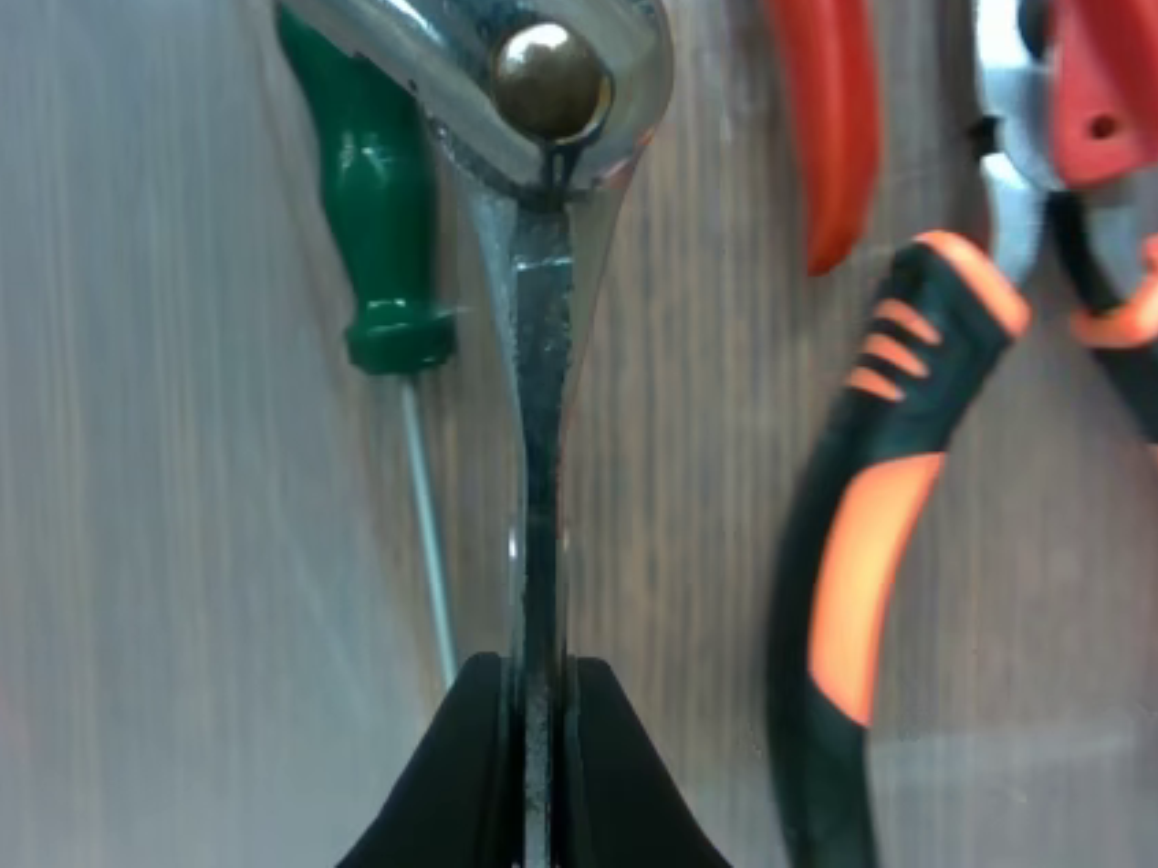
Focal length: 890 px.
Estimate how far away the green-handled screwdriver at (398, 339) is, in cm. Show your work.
Real span ≈ 1.5 cm
Edge pixels: (350, 350), (451, 328)
Apparent span = sqrt((451 - 350)^2 + (350 - 328)^2) = 103 px
Distance = focal length * real span / apparent span = 890 * 1.5 / 103 = 13.0 cm
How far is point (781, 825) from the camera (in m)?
0.131
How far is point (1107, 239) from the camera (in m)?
0.117
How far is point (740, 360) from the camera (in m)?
0.136
